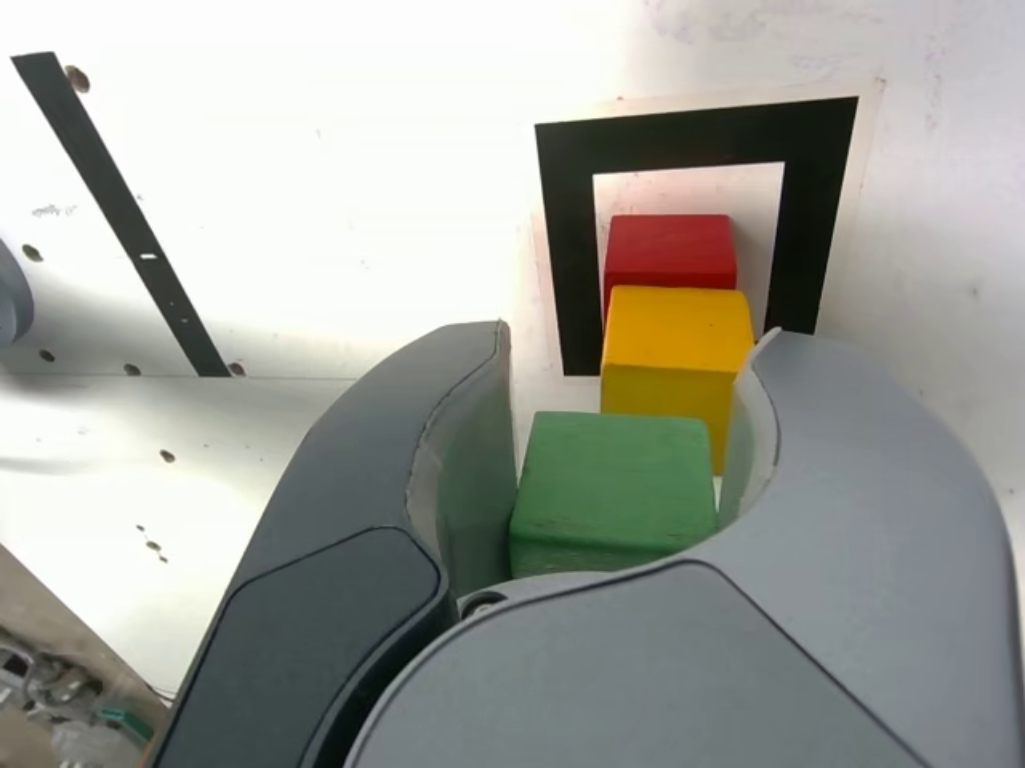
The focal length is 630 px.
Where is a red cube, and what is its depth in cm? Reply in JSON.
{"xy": [660, 252], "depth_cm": 19.8}
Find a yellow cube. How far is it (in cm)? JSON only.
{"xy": [678, 343], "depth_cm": 16.7}
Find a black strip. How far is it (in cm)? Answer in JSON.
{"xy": [40, 71], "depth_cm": 22.9}
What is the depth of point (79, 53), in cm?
22.1
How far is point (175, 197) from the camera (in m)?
0.252
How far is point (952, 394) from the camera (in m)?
0.241
